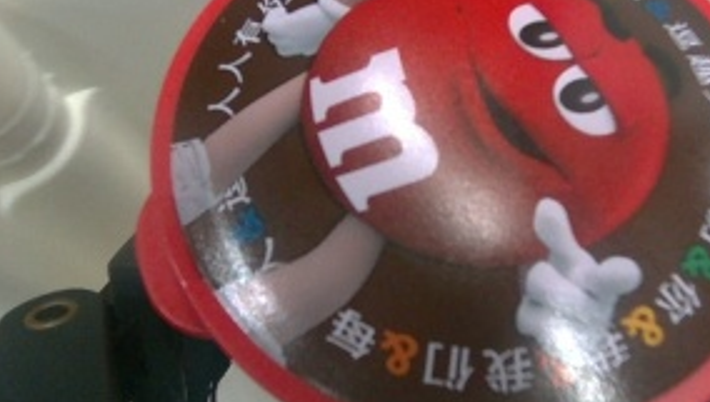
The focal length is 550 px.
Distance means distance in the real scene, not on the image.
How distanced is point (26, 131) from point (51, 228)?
0.02 meters

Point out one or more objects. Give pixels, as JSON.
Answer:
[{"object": "red candy tin", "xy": [473, 176]}]

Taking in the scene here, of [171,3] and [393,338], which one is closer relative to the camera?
[393,338]

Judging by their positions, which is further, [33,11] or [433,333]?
[33,11]

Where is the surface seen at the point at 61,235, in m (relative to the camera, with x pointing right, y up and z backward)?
(-0.049, -0.006, -0.094)

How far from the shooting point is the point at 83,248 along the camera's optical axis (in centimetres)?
10.0

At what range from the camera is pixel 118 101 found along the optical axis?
0.10m

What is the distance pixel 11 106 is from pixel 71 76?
0.01 metres

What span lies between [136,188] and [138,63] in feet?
0.09

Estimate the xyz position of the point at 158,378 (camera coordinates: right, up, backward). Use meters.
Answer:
(-0.023, -0.021, -0.067)

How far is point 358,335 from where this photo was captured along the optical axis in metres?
0.05

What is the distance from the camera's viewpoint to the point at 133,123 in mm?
103

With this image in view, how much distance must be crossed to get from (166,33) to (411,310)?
0.07 metres

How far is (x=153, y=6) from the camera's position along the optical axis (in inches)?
3.29

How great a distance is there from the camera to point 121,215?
0.343ft

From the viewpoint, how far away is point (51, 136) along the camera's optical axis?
0.09 meters

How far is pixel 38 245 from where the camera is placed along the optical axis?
90mm
